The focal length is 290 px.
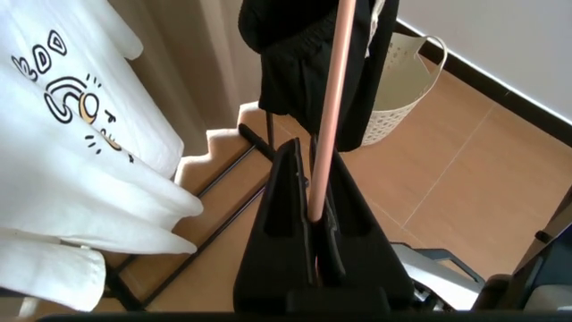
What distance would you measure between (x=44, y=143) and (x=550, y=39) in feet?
4.98

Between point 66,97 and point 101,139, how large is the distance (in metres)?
0.10

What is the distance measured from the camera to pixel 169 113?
0.84 metres

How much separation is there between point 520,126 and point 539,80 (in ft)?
0.69

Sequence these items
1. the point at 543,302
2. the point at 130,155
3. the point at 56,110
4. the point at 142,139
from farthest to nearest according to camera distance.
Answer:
the point at 142,139, the point at 130,155, the point at 56,110, the point at 543,302

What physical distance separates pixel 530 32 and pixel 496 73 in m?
0.21

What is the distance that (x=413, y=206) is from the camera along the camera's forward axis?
1.15m

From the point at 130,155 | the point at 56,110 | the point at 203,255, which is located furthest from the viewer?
the point at 203,255

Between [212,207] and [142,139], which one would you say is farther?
[212,207]

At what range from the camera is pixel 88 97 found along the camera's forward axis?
0.49 m

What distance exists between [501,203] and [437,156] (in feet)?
0.98

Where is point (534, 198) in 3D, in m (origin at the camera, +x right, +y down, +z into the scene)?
(1.001, 0.153, 1.154)

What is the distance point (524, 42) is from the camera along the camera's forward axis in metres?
1.13

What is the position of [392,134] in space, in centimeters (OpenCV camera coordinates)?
(48.3, -11.5, 130.0)

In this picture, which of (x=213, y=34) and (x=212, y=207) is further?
(x=212, y=207)

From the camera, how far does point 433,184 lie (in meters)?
1.19

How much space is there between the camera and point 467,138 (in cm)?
128.9

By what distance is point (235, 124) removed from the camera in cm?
123.6

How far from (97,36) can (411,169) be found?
115.2cm

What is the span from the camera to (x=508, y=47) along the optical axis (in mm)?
1176

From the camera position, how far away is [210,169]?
48.18 inches

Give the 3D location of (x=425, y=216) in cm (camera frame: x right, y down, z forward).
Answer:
(55.1, 21.8, 113.1)
